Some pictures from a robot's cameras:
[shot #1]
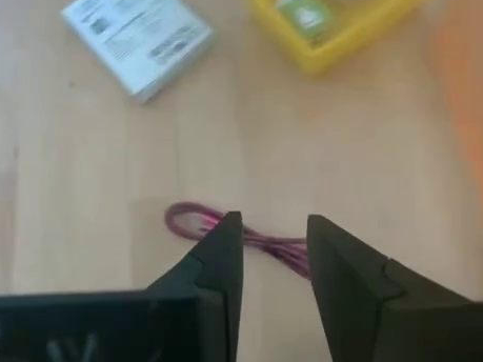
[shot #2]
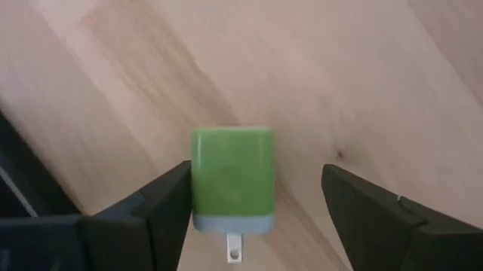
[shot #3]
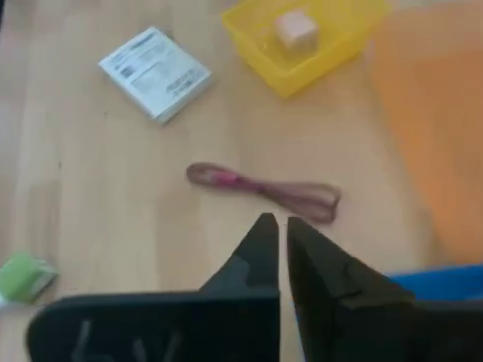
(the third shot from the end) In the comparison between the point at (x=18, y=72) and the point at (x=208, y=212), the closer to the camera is the point at (x=208, y=212).
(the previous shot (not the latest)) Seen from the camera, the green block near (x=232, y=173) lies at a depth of 8.4cm.
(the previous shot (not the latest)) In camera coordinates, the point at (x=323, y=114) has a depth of 11.1cm.
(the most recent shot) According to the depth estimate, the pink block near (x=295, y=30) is 37.2cm from the camera.
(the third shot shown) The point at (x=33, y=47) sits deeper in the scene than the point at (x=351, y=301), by 37.2cm.
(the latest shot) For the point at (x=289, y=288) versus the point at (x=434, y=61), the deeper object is the point at (x=434, y=61).
